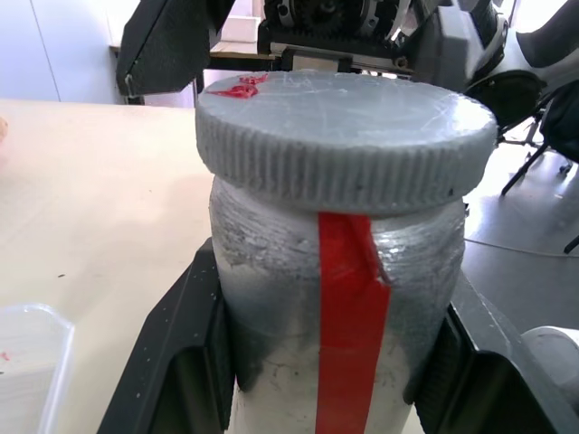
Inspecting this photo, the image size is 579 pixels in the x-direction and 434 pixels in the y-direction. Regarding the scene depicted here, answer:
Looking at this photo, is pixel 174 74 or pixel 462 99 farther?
pixel 174 74

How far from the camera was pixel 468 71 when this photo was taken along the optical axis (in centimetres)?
10.1

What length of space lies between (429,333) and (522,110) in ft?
0.963

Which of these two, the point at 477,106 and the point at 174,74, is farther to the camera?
the point at 174,74

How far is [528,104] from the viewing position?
0.909 ft

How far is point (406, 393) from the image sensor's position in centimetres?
6.7

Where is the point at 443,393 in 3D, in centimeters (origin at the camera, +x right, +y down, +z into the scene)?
(2.7, 3.1, 6.2)

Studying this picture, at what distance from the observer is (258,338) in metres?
0.062

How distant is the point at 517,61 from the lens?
0.864 ft

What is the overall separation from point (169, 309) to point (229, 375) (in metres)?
0.019

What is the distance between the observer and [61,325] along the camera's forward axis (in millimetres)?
235

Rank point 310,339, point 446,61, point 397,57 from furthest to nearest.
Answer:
point 397,57 → point 446,61 → point 310,339

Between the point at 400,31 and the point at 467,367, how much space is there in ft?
0.404

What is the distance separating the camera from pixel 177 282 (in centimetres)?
6.9

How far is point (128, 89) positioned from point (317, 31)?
8.3 cm

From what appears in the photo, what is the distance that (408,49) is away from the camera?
0.130 metres

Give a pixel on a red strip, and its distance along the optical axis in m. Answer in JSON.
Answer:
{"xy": [348, 326], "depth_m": 0.056}

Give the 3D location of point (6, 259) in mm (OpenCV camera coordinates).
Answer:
(-236, 36, 294)
